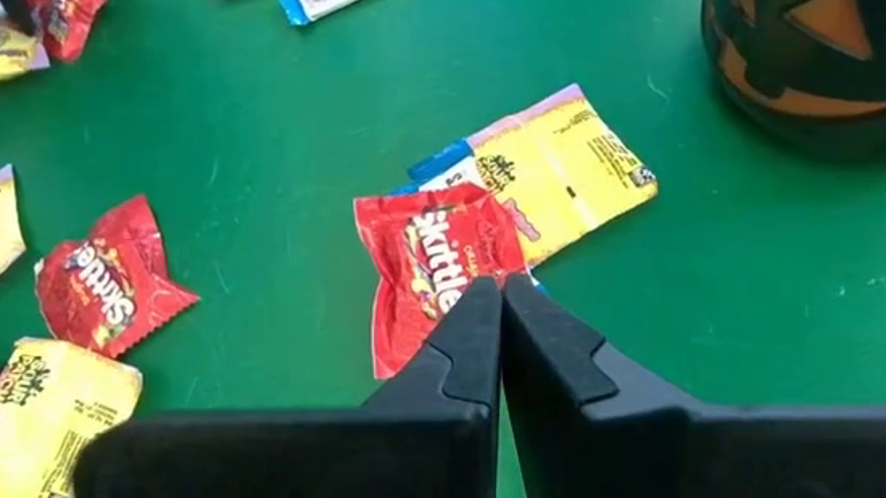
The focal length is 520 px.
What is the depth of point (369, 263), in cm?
25.7
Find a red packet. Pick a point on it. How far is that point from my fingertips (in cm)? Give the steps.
Where the fingertips would meet: pixel (505, 298), depth ~ 10.9 cm
Red packet: pixel (438, 234), depth ~ 23.1 cm
Ahead = object depth - fingertip depth = 23.1 - 10.9 = 12.2 cm
Right of the fingertips ~ -1.7 cm
Down from the fingertips ~ -0.7 cm
Distance = sqrt(ahead**2 + right**2 + down**2) = sqrt(12.2**2 + (-1.7)**2 + (-0.7)**2) = 12.3 cm
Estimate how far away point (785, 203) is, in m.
0.238
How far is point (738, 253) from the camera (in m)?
0.232
